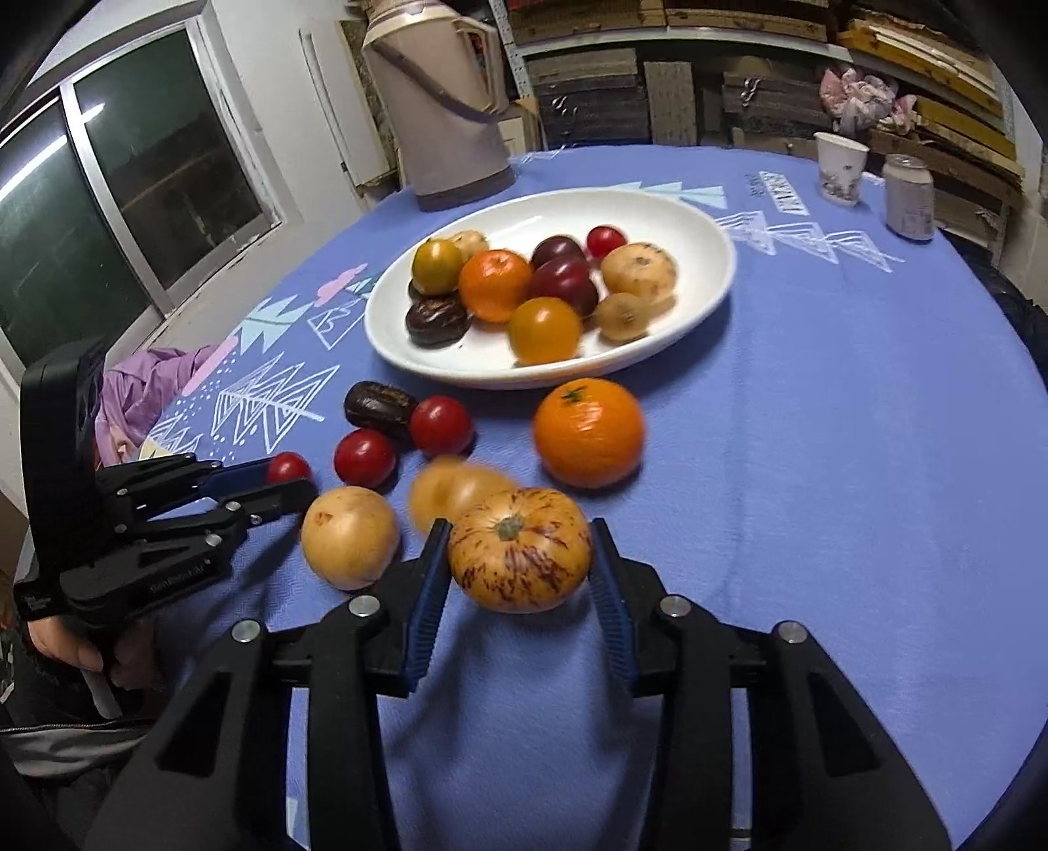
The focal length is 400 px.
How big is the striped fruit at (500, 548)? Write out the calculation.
Actual size ≈ 4.0 cm
Opposite edges: (448, 548), (591, 548)
Apparent size = 591 − 448 = 143 px
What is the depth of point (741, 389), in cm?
18.2
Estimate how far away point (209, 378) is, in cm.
35.7
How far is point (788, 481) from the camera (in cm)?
14.4
